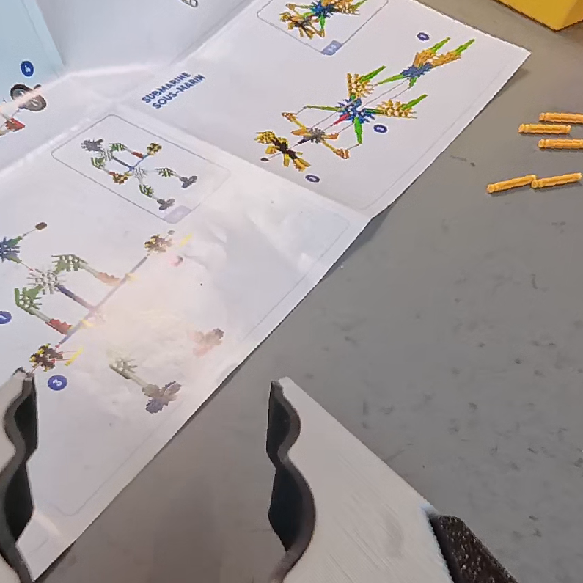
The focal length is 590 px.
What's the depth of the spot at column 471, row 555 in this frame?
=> It's roughly 0.086 m from the lens.
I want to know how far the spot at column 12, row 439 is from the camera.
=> 0.099 m, roughly.
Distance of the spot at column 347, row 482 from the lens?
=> 0.099 m from the camera.
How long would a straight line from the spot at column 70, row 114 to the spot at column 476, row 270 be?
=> Best guess: 0.202 m.
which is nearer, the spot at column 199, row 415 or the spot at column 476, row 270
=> The spot at column 199, row 415 is nearer.
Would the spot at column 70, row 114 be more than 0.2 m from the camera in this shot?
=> yes
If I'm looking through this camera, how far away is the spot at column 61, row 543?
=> It's 0.153 m away.
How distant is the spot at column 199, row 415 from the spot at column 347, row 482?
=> 0.106 m or so.
